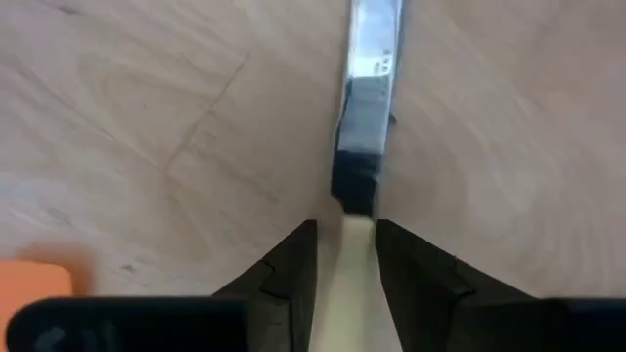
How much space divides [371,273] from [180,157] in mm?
78

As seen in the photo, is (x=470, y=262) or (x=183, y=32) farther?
(x=470, y=262)

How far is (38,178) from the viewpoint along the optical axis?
0.336 ft

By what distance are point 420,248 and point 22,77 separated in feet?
0.413

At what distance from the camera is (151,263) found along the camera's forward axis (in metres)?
0.111

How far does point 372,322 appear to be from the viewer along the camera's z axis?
0.121m

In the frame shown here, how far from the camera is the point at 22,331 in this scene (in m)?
0.036

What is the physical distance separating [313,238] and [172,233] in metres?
0.051

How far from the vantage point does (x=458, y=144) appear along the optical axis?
106mm

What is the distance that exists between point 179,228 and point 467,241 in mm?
102

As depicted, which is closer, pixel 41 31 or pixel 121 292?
pixel 41 31

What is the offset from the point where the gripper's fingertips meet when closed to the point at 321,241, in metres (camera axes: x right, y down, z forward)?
(-0.008, 0.004, 0.003)

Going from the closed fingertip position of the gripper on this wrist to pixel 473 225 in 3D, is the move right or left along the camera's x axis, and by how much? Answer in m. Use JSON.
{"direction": "right", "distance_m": 0.047}

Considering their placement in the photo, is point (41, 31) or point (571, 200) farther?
point (571, 200)

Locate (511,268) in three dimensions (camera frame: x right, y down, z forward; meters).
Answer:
(0.074, 0.034, 0.119)

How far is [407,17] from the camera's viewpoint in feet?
0.316

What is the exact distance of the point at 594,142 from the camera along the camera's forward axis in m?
0.108

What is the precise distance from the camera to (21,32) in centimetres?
9.2

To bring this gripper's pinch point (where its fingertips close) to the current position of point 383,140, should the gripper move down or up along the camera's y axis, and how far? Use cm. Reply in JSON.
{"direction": "up", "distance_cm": 3.1}

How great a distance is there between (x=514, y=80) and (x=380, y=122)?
0.046 meters

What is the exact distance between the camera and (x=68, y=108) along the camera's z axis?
0.321ft

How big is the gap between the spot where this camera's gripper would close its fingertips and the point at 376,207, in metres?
0.013

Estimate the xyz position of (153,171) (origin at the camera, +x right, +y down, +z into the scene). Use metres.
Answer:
(-0.053, -0.002, 0.104)

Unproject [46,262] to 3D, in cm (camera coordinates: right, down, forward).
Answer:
(-9.3, 3.0, 10.9)
